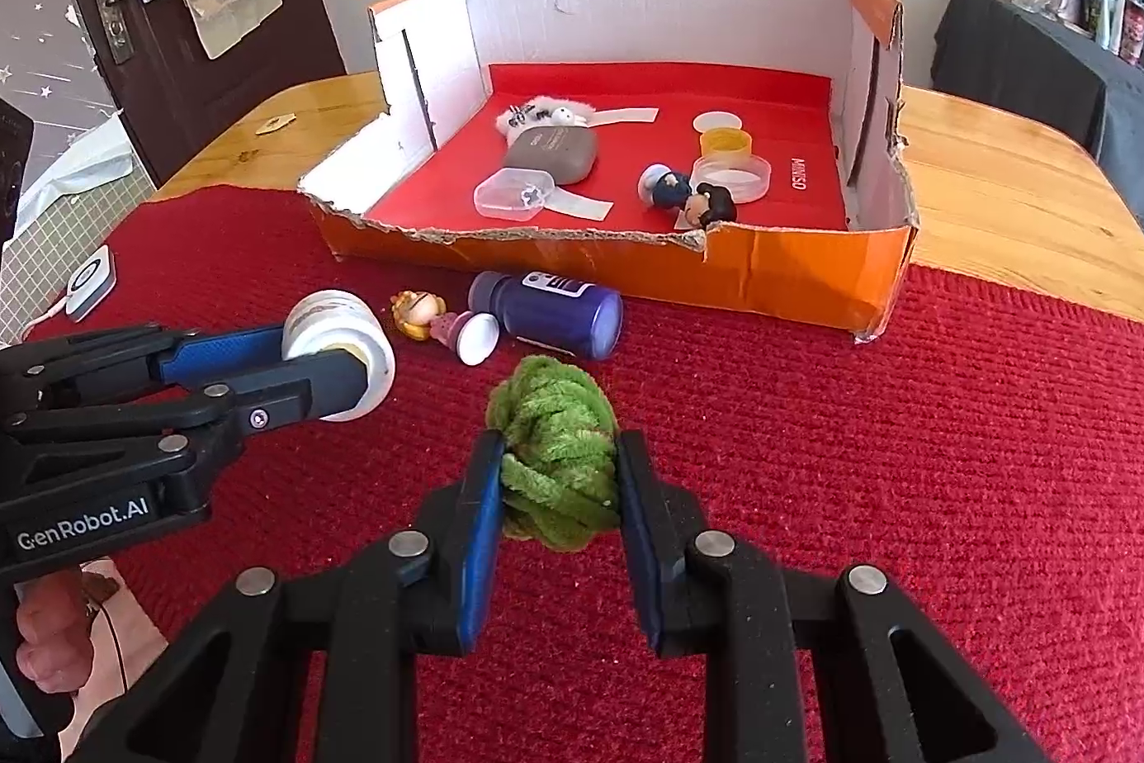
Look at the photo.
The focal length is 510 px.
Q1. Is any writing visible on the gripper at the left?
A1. Yes, it has white lettering that reads GenRobot.AI.

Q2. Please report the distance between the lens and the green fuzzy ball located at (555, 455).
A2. Around 10.4cm.

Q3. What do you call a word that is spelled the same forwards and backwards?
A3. A palindrome

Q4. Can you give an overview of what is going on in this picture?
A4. Two black hand-held grippers are in use over a table, one holding a fuzzy green bundle and the other a white round object. Behind them is an open cardboard box with a red bottom that holds small figurines, clear plastic pieces and other little items. A purple container and another small figurine lie in front of the box.

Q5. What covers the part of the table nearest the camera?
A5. A dark red, ribbed cloth covers it.

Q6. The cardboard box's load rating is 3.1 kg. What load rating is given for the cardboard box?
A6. The cardboard box's load rating is 3.1 kg.

